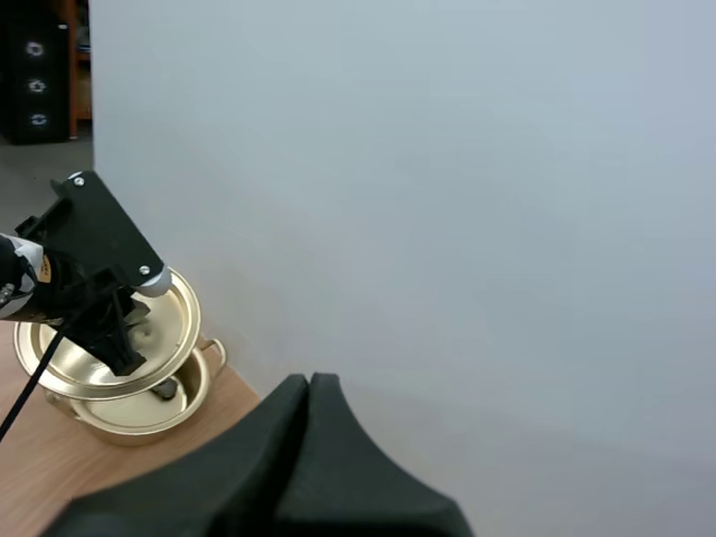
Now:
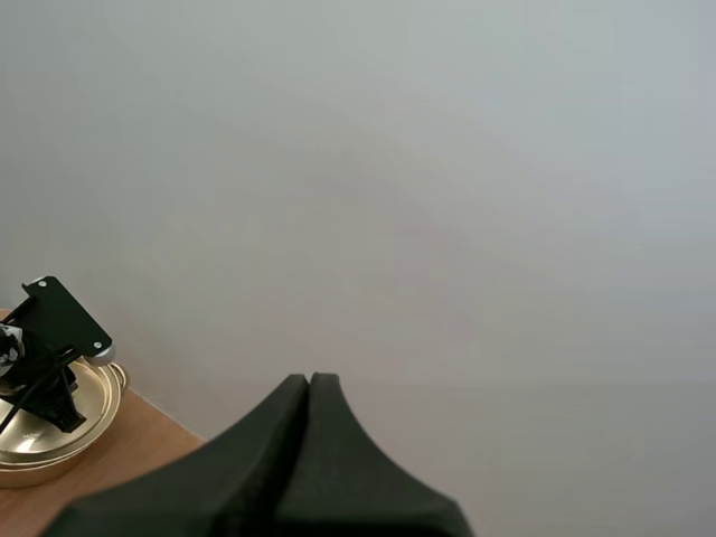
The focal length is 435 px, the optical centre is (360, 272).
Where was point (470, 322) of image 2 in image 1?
[623, 376]
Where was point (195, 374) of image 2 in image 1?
[289, 366]
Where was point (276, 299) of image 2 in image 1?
[385, 306]
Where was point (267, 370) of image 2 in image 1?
[364, 379]
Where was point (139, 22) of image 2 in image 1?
out of view
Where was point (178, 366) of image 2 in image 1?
[273, 354]
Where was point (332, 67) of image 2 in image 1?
[492, 44]
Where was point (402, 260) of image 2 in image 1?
[544, 286]
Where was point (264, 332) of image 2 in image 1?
[366, 339]
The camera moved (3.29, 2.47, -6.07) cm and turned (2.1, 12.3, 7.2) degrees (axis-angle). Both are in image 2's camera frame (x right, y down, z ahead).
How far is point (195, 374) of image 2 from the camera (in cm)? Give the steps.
In image 1: (289, 366)
Lens distortion: small
With the camera's turn undone = (289, 366) rotated by (-2.1, -12.3, -7.2) degrees = (202, 404)
Shift in y = 404 − 374 = 30 px
Pixels from centre = 404 − 272 = 132 px
Depth = (focal length × move down − pixels from centre × move ahead) ÷ shift = (435 × 2.47 − 132 × (-6.07)) ÷ 30 = (1074.45 − (-801.24)) ÷ 30 = 1875.69 ÷ 30 = 62.5 cm
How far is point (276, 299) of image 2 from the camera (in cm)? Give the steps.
In image 1: (385, 306)
Lens distortion: small
With the camera's turn undone = (385, 306) rotated by (-2.1, -12.3, -7.2) degrees = (296, 325)
Shift in y = 325 − 299 = 26 px
Pixels from centre = 325 − 272 = 53 px
Depth = (focal length × move down − pixels from centre × move ahead) ÷ shift = (435 × 2.47 − 53 × (-6.07)) ÷ 26 = (1074.45 − (-321.71)) ÷ 26 = 1396.16 ÷ 26 = 53.7 cm
